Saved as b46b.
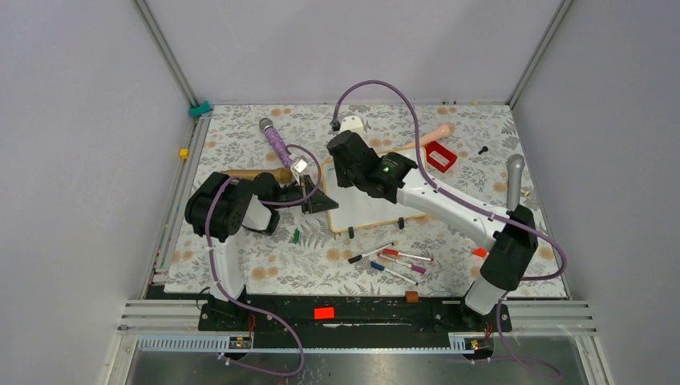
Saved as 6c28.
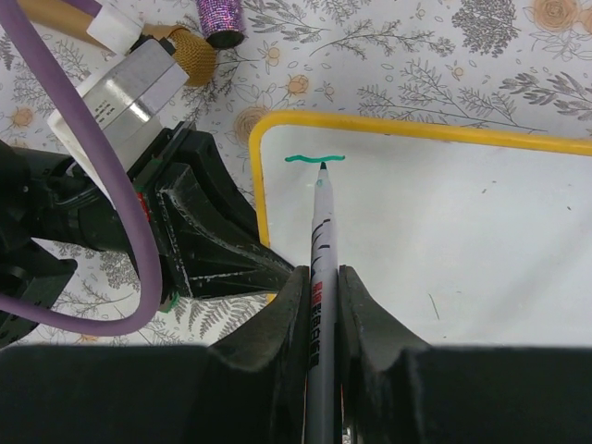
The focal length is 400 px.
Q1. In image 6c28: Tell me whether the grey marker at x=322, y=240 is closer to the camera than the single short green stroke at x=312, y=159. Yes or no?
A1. Yes.

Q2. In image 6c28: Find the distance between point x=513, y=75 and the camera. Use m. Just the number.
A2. 0.341

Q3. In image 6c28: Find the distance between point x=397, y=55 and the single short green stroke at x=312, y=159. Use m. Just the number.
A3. 0.212

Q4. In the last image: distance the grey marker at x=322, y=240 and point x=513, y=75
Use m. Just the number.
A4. 0.299

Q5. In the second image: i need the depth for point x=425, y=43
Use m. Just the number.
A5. 0.355

